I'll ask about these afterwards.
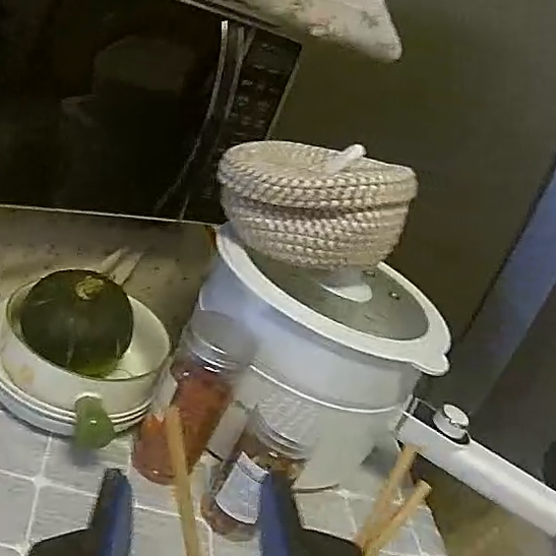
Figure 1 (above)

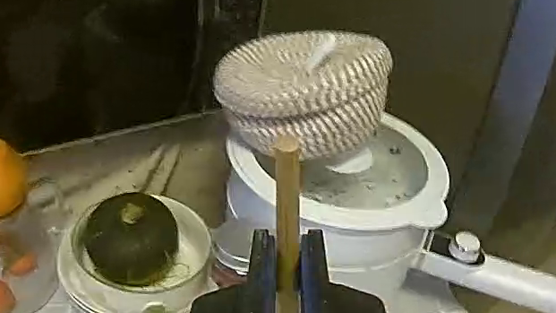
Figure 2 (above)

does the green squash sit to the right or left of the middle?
Left.
